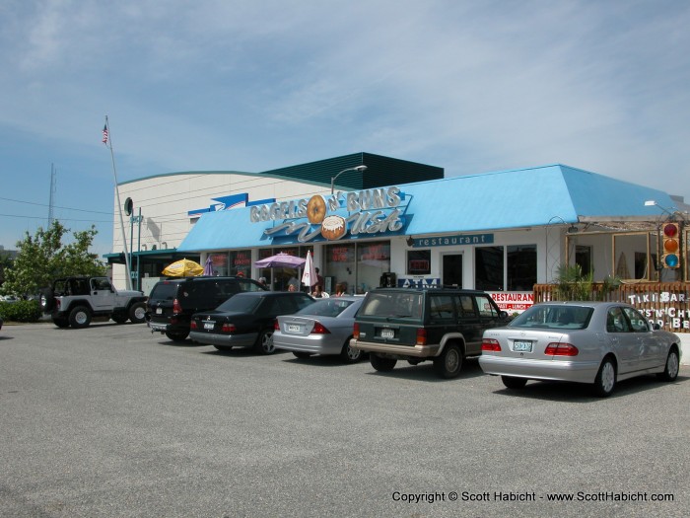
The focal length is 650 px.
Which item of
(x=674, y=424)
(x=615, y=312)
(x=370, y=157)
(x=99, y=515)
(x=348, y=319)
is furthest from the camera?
(x=370, y=157)

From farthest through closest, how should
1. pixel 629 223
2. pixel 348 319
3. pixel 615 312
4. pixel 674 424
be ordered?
pixel 629 223, pixel 348 319, pixel 615 312, pixel 674 424

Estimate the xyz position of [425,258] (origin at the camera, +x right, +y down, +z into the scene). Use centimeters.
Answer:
(276, -3, 2244)

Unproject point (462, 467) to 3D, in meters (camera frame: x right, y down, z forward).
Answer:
(1.09, 1.93, 6.06)

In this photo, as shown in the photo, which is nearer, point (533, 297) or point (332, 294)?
point (533, 297)

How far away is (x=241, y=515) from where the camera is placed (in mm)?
4750

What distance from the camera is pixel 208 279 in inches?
749

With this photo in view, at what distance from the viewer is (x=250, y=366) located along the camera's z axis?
1359 cm

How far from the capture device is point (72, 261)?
3347 cm

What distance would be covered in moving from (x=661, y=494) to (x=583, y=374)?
4328 millimetres

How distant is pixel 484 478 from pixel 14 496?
387 centimetres

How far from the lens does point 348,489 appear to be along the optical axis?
17.6 feet

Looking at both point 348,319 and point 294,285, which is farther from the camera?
point 294,285

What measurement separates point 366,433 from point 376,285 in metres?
16.9

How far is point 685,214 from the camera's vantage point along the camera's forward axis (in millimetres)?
16219

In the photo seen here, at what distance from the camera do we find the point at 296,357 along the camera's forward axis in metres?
15.4

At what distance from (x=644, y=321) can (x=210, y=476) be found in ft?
28.3

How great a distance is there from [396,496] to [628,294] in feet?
42.7

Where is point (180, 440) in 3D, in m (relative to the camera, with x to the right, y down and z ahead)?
(-1.76, 1.95, 7.01)

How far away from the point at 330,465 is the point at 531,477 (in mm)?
1810

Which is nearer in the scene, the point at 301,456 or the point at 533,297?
the point at 301,456

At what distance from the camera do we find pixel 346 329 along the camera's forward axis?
45.8 ft

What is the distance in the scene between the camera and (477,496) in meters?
5.23
